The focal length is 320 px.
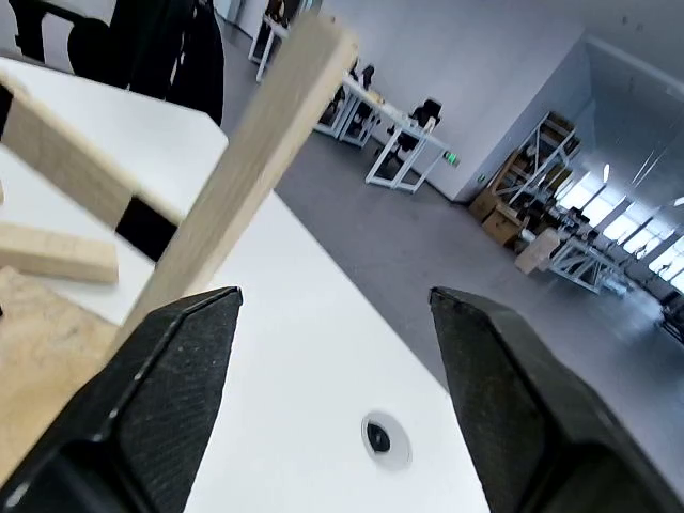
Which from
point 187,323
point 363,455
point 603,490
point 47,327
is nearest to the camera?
point 603,490

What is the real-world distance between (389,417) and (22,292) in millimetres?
314

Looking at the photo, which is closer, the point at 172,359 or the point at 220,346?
the point at 172,359

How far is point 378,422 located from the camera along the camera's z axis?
0.314 meters

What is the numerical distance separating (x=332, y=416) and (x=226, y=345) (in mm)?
229

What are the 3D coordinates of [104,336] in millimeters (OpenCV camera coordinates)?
(-159, 41, 220)

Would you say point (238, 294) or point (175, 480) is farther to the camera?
point (238, 294)

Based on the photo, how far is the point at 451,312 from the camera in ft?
0.281

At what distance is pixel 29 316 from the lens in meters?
0.207

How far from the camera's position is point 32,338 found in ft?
0.649

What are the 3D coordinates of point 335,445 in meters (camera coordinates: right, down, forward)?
(-0.003, 0.143, 0.275)

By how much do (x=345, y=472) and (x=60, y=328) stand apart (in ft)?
0.755

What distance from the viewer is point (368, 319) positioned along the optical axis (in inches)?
16.89

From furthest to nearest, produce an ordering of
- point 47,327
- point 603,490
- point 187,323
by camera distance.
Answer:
point 47,327
point 187,323
point 603,490

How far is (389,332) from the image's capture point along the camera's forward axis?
0.430 meters

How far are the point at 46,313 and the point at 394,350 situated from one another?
33.5 centimetres

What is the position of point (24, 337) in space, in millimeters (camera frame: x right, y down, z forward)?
(-192, 37, 196)

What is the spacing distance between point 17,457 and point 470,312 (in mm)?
223

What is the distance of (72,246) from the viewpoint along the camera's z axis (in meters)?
0.265

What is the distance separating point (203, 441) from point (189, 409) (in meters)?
0.012

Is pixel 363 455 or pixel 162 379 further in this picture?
pixel 363 455

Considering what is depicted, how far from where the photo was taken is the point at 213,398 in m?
0.083

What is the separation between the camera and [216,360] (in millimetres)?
85
